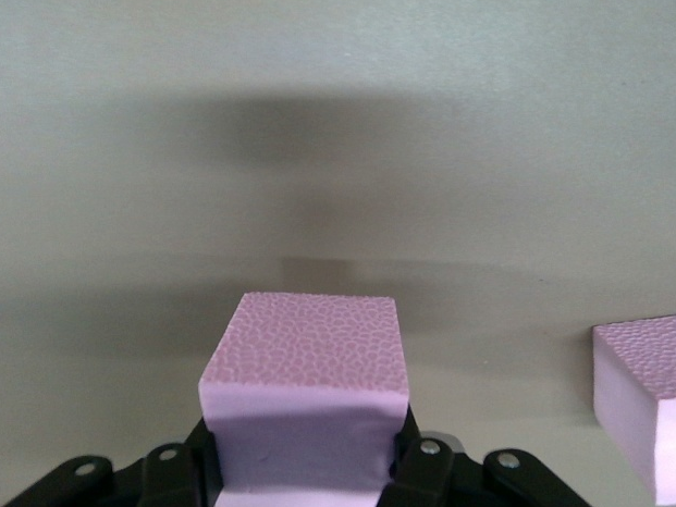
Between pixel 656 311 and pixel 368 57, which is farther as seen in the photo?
pixel 656 311

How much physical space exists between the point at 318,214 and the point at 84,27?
5.45 inches

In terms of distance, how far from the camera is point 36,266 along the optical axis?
0.794 feet

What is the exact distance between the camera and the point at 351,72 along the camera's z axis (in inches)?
7.53

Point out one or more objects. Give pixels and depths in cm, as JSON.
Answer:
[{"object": "pink block", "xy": [305, 349], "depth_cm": 13.4}]

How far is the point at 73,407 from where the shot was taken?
0.921ft

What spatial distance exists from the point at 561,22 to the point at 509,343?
16.1cm

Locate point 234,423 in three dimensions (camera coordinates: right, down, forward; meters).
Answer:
(-0.030, 0.050, 0.122)

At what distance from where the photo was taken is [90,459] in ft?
0.352

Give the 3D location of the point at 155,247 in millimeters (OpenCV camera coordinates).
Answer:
(-101, -3, 232)

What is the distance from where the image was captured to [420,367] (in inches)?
9.73

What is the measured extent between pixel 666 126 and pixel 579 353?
4.87 inches

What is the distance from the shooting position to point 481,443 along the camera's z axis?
0.265 metres

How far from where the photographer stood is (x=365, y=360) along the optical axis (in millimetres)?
131

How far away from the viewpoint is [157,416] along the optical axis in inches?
10.95

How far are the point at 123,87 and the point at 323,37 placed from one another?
0.326 ft

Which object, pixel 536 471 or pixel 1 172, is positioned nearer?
pixel 536 471

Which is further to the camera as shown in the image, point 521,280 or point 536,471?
point 521,280
